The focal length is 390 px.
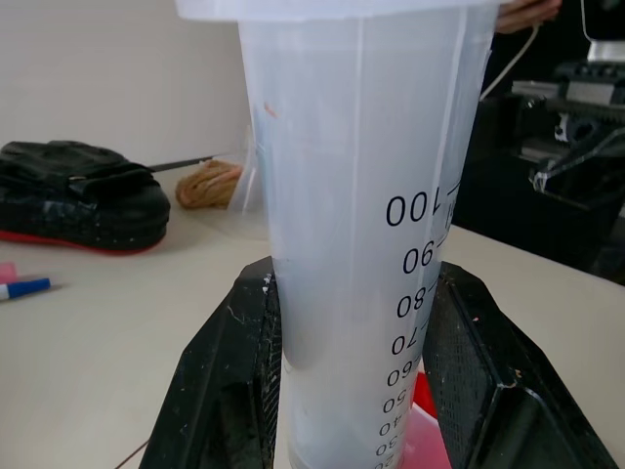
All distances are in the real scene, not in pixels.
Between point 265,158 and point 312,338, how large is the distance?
38 millimetres

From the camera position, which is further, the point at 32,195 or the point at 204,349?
the point at 32,195

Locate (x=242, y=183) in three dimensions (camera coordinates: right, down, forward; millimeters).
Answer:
(-88, -69, 507)

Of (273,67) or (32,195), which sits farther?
(32,195)

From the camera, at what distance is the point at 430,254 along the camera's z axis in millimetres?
71

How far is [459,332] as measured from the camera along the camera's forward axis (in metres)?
0.069

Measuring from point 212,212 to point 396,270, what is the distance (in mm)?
518

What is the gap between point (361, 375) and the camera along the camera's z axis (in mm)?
82

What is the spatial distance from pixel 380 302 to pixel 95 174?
41.7 cm

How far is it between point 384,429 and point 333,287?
0.043m

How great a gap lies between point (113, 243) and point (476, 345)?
0.418 meters

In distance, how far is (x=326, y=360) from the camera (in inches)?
3.21

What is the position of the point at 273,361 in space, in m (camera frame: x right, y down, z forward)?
(-0.007, 0.025, 0.076)

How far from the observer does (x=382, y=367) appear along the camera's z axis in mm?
82

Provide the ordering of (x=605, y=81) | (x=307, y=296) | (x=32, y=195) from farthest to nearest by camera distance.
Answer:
(x=32, y=195)
(x=605, y=81)
(x=307, y=296)

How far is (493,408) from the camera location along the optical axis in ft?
0.200

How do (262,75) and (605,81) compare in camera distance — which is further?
(605,81)

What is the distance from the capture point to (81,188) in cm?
37.9

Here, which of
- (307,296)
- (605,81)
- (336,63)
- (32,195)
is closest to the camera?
(336,63)

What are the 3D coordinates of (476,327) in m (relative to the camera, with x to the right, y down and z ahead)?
(0.029, 0.016, 0.066)

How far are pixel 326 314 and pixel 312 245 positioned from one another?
1.5 centimetres

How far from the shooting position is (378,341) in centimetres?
7.8

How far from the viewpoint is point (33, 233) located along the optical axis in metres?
0.395
